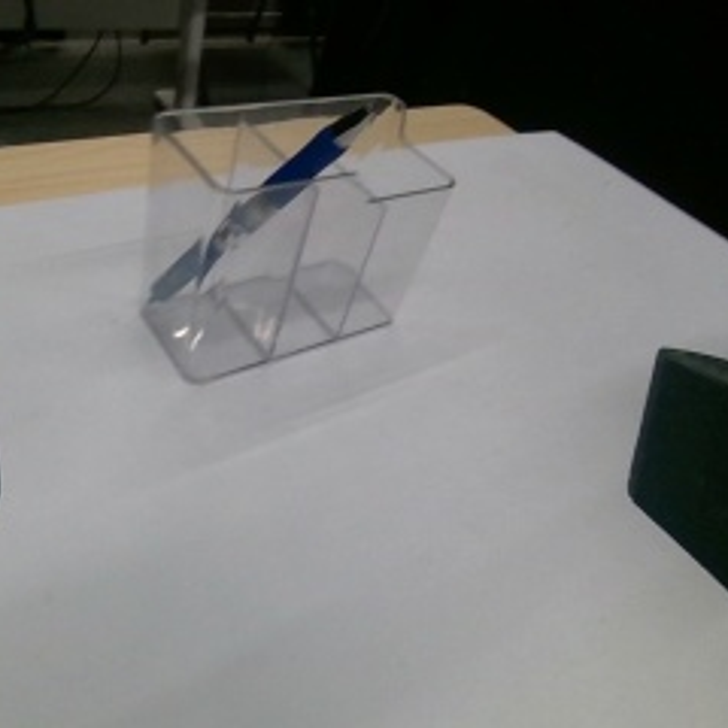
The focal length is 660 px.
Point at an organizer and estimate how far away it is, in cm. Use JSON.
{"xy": [280, 256], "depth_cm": 26.8}
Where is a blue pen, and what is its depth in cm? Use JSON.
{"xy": [326, 147], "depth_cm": 23.8}
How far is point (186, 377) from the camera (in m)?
0.30
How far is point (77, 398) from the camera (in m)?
0.28
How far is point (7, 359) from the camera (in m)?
0.29
